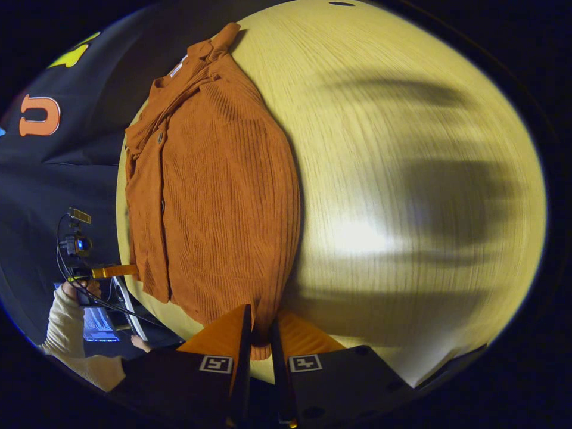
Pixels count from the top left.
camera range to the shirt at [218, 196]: 16.8 centimetres
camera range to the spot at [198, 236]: 18.5 centimetres
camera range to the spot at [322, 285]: 12.0 centimetres
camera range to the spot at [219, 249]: 16.6 centimetres
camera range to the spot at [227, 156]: 15.9 centimetres
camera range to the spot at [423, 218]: 8.8 centimetres
